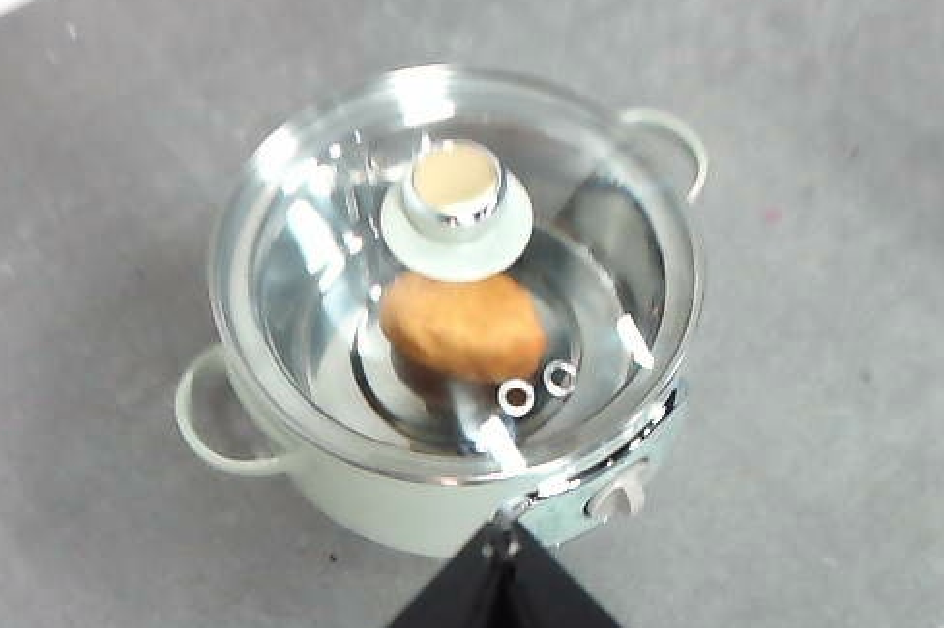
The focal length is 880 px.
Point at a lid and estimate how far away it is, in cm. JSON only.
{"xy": [455, 275], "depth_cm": 39.3}
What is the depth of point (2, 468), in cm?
52.9
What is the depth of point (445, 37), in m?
0.687
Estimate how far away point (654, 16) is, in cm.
70.0
